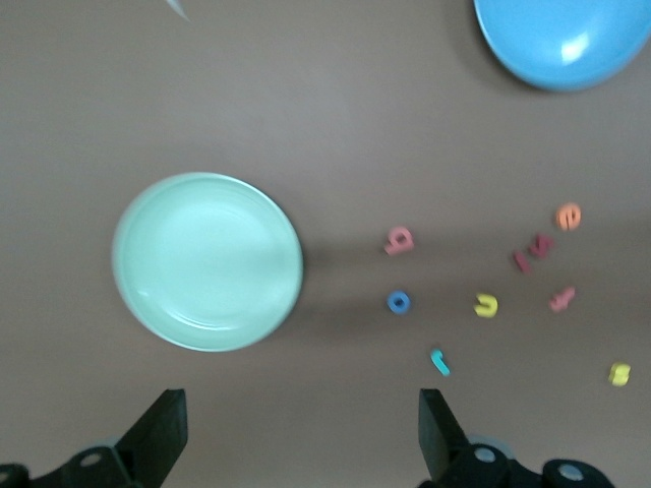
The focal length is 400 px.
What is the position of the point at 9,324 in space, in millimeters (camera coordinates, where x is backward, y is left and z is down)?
(-453, 370, 89)

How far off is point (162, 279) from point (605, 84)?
541 millimetres

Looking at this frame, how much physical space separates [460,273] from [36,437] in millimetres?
553

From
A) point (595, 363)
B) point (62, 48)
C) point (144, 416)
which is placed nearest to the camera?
point (144, 416)

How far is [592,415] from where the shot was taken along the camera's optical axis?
510mm

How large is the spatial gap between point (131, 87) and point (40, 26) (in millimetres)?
103

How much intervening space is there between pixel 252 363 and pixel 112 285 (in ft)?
0.611

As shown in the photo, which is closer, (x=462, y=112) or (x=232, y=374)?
(x=462, y=112)

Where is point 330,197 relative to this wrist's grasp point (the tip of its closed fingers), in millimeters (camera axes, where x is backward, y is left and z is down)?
(-279, -12, -119)

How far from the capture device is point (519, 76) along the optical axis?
0.413 metres

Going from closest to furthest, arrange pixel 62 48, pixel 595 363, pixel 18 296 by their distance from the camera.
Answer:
pixel 62 48
pixel 18 296
pixel 595 363

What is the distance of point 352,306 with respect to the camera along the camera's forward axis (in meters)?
0.468

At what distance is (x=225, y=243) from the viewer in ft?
1.455

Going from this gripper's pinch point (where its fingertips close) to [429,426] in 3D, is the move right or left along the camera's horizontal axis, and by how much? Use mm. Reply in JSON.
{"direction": "right", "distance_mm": 45}

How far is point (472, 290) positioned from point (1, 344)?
558mm

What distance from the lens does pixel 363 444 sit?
0.501m

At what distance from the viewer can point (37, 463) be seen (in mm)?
484

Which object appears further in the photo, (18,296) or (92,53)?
(18,296)

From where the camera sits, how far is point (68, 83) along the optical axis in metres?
0.410

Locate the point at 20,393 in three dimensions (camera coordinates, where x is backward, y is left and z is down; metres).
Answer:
(-0.469, 0.369, 0.174)

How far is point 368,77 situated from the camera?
0.422m

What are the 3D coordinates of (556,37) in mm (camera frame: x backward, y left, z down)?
(-417, -244, -226)

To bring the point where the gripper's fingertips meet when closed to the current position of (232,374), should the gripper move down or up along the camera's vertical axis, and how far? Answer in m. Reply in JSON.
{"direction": "down", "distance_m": 0.091}

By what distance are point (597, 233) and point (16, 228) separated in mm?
667

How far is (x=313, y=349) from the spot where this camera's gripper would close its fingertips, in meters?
0.317

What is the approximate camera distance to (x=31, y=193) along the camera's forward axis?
0.428 metres

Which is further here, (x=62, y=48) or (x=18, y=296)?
(x=18, y=296)
